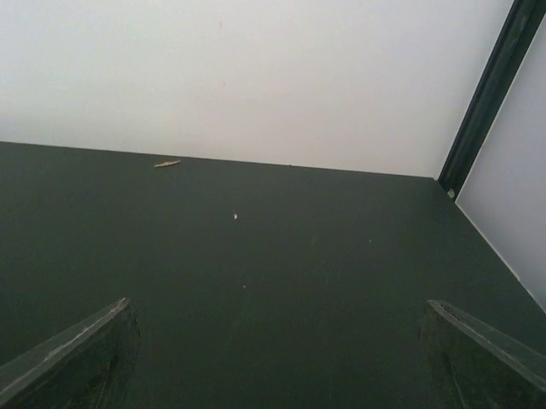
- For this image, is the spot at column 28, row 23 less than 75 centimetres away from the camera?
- yes
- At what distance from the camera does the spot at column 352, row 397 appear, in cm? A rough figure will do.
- 23 centimetres
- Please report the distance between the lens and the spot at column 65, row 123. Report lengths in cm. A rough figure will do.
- 53 centimetres
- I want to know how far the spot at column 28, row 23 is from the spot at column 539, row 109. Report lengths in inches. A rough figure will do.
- 27 inches
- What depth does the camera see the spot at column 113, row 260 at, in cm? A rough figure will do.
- 32 centimetres
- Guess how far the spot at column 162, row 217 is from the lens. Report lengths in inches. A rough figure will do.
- 15 inches
